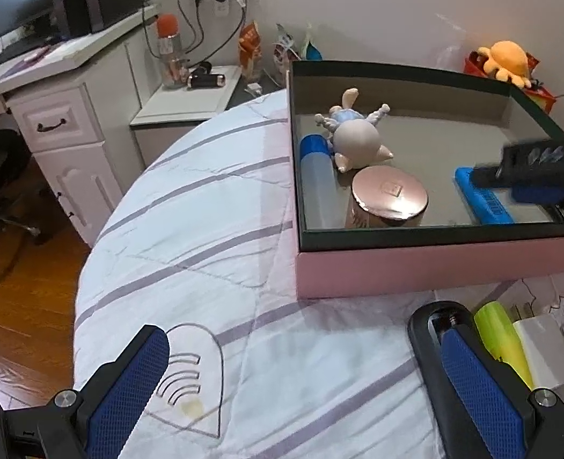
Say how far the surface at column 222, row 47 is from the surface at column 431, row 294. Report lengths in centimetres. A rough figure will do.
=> 116 centimetres
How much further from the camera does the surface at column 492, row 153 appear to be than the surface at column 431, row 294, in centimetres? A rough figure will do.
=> 10 centimetres
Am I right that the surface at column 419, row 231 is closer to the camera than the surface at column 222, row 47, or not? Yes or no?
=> yes
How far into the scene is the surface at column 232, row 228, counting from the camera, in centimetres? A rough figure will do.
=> 23 centimetres
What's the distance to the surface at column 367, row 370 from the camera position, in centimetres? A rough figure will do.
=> 16 centimetres
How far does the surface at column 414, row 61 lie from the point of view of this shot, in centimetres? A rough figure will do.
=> 104 centimetres
